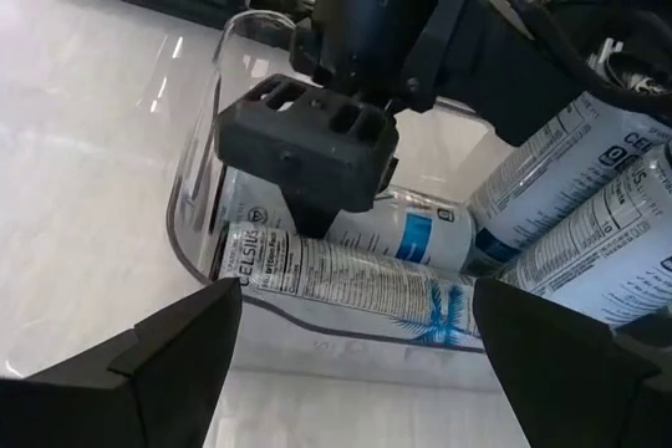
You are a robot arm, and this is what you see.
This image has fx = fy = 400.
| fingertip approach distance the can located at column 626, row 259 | 5.5 centimetres. |
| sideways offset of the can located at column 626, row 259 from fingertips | 11.4 centimetres to the right. |
